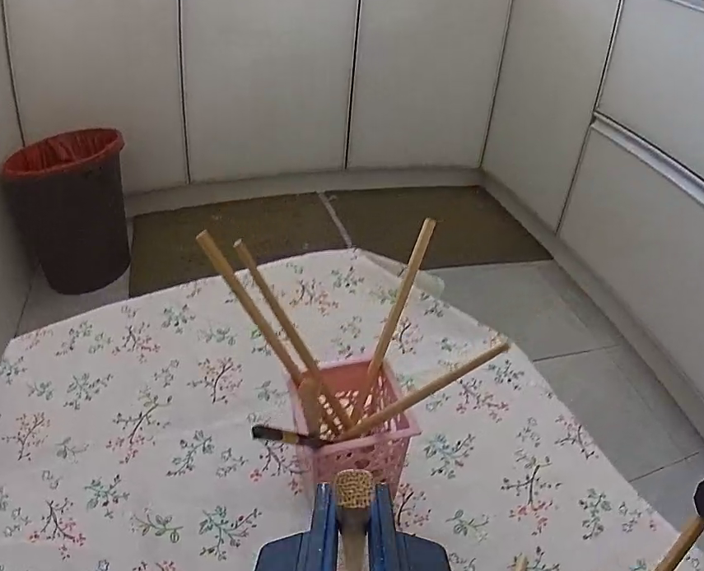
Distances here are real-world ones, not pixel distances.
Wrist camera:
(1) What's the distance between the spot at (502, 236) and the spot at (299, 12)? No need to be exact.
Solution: About 0.8 m.
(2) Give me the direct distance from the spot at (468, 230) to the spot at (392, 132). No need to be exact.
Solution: About 0.3 m.
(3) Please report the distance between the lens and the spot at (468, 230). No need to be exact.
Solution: About 1.3 m.
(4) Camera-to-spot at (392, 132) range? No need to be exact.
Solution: About 1.3 m.
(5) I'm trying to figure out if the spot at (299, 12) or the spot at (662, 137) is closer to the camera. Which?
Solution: The spot at (662, 137).
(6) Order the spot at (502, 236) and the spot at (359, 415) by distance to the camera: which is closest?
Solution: The spot at (359, 415).
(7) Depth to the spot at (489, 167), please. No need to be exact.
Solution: About 1.4 m.
